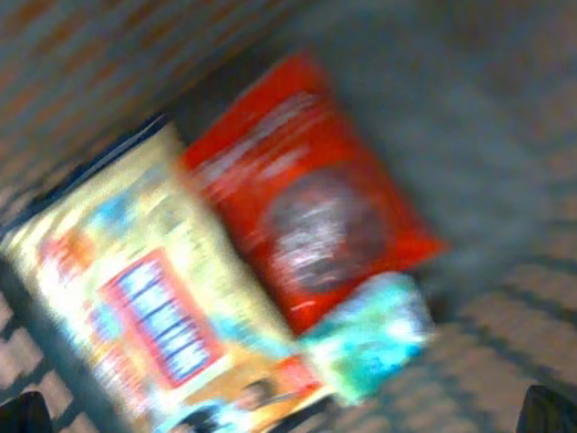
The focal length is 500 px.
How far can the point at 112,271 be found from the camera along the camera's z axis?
32.6cm

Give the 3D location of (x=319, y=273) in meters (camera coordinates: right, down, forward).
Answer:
(0.020, 0.037, 0.324)

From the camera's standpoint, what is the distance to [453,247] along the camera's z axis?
359mm

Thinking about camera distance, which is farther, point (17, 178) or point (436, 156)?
point (436, 156)

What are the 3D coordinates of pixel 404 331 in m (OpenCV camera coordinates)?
(0.076, 0.075, 0.320)

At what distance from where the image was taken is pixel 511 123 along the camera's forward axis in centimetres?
34.5

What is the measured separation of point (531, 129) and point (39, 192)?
13.16 inches

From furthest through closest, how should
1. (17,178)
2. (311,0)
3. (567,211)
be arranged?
(311,0) → (567,211) → (17,178)

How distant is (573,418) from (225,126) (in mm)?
286

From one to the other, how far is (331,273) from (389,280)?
0.04 metres

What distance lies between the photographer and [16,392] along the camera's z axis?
1.007 feet

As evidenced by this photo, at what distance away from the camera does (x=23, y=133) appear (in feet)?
0.88

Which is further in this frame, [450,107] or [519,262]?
[450,107]

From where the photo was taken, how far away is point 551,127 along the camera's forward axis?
31.3 centimetres

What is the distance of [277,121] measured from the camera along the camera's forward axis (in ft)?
1.08

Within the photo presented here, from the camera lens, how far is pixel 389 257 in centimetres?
32.7

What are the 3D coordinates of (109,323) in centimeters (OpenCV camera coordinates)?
(-11.8, 7.1, 32.6)

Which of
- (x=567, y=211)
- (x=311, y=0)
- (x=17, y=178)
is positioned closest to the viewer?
(x=17, y=178)

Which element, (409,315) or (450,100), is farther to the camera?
(450,100)

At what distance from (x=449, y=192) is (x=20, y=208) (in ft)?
1.00

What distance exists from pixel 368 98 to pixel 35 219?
246 millimetres

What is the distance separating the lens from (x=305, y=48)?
1.185ft

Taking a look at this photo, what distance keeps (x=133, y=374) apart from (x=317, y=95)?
226mm
